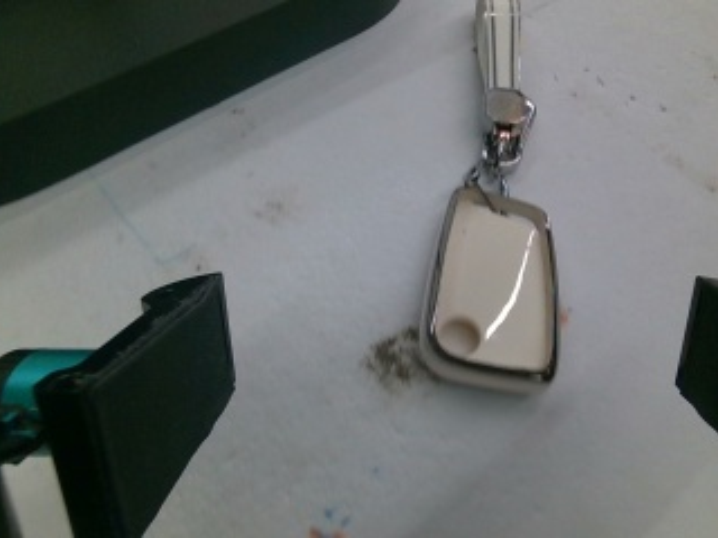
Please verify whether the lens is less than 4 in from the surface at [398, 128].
no
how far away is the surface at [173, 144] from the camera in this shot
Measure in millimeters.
Approximately 202 mm.
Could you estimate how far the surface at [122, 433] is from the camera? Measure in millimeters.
Somewhere near 65 mm.
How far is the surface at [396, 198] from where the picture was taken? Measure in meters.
0.185 m.
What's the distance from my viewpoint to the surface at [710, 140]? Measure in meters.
Looks like 0.195 m.
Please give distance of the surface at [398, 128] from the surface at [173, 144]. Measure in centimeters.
Looks like 9.1 cm.
